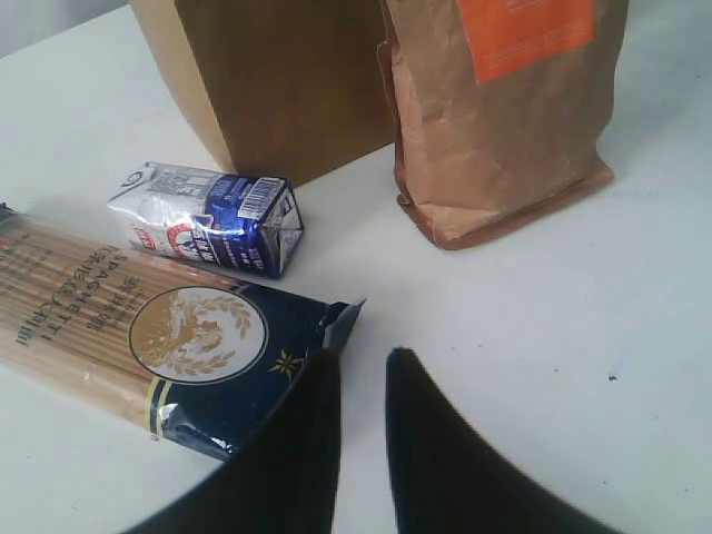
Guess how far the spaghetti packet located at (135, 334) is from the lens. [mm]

Maybe 267 mm.

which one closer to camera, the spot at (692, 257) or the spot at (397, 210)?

Pretty sure it's the spot at (692, 257).

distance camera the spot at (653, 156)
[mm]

It's roughly 349 mm from the lens.

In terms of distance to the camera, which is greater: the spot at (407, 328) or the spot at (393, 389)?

The spot at (407, 328), it's more distant.

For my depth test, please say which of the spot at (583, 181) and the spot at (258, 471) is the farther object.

The spot at (583, 181) is the more distant one.

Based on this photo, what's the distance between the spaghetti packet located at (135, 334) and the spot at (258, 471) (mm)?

My estimate is 217 mm.

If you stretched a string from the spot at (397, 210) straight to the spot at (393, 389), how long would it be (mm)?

I get 251 mm.

